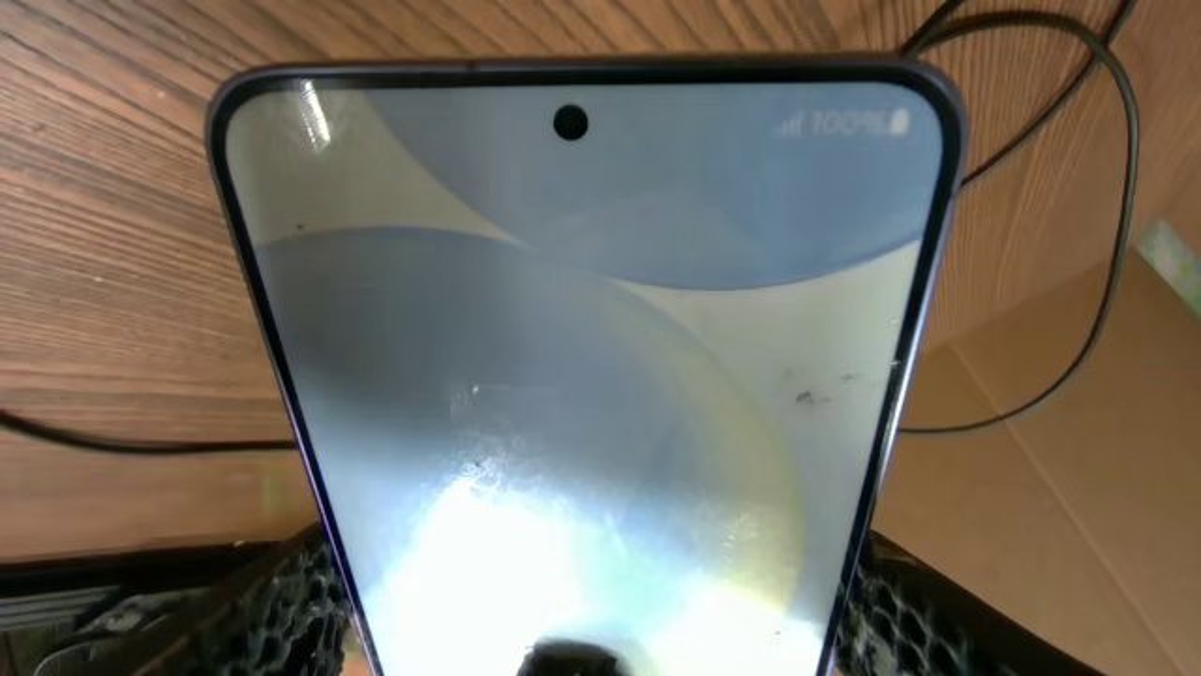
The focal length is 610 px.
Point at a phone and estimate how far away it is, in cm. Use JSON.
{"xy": [590, 256], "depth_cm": 6.4}
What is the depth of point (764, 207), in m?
0.06
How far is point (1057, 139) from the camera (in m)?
0.37
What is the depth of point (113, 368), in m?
0.23
